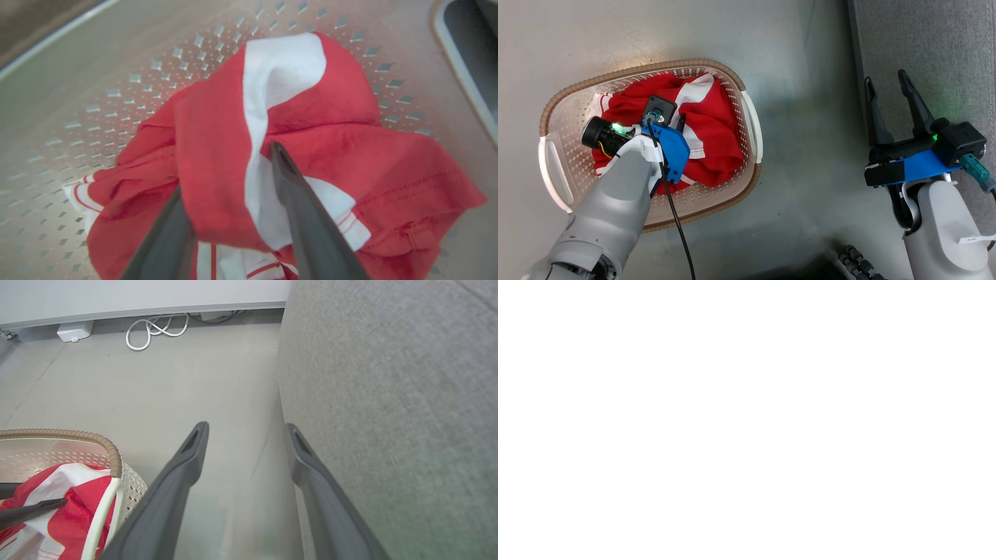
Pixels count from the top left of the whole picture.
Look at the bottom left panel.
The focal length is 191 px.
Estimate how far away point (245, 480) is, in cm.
36.3
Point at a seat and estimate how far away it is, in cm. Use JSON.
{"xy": [389, 397], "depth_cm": 9.4}
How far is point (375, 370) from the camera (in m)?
0.103
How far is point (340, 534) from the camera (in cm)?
5.3
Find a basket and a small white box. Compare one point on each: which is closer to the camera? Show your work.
Basket: at (109, 448), depth ≈ 23.2 cm
Small white box: at (74, 331), depth ≈ 58.9 cm
Comparison: 23.2 < 58.9
Closer to the camera: basket
